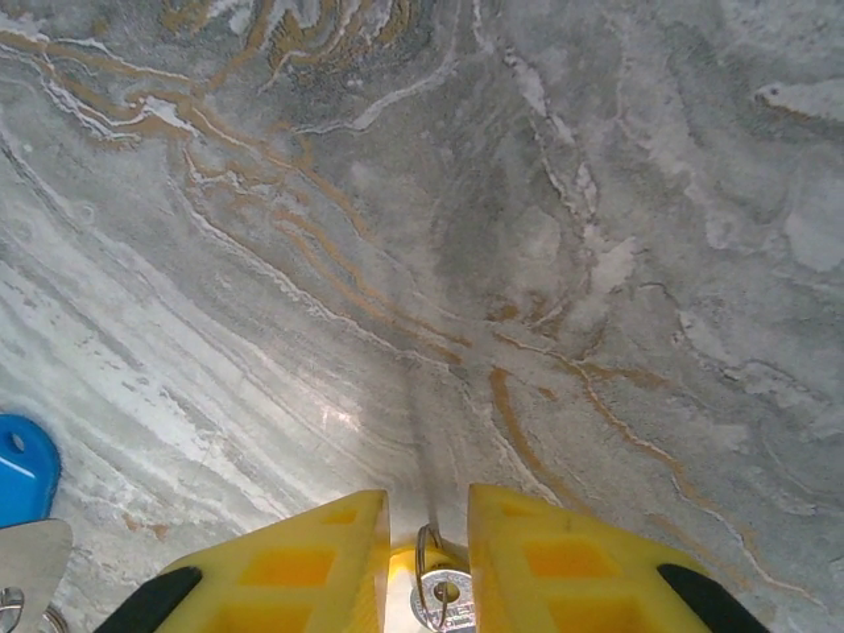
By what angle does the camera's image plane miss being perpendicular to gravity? 17°
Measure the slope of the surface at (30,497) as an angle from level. 3°
